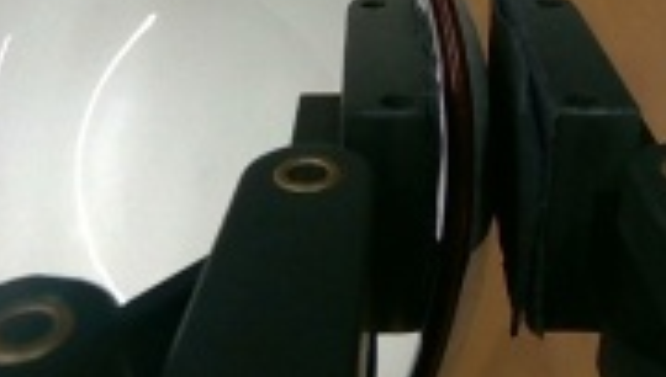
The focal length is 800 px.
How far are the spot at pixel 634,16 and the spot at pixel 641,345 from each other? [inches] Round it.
About 7 inches.
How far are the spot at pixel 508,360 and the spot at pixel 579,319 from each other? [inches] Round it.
About 6 inches.
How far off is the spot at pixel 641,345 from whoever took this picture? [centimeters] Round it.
About 8 centimeters.
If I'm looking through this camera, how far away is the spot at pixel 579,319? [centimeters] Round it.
About 9 centimeters.
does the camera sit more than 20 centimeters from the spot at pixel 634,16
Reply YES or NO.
YES.
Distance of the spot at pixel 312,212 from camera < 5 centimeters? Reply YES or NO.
NO.
